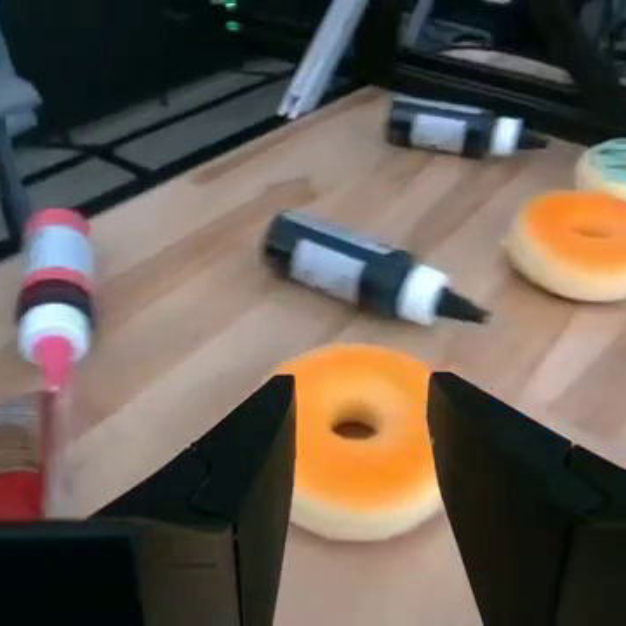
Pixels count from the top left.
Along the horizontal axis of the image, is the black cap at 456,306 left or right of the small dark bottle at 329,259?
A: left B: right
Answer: B
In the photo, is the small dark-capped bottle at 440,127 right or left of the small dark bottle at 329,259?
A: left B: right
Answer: B
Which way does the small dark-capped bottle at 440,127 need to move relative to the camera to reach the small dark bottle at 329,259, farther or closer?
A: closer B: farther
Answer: A
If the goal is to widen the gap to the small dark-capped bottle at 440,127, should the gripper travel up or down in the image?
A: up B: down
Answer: B
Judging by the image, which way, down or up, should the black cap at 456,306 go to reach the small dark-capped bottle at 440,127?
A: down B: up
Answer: B
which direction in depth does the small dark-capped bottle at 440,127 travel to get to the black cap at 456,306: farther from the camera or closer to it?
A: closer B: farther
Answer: A
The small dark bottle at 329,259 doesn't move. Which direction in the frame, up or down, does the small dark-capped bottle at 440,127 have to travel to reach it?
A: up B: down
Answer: B
